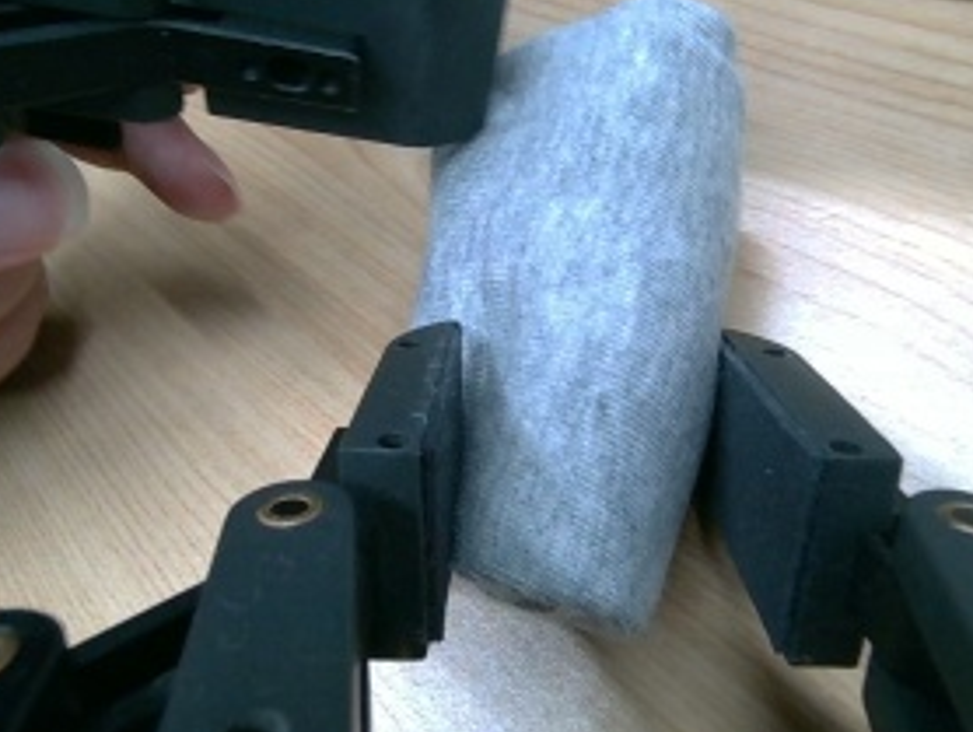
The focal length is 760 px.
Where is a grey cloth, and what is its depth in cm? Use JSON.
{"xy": [586, 197], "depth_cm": 8.9}
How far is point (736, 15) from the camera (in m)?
0.153
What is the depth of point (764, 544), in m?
0.078
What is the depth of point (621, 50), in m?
0.091
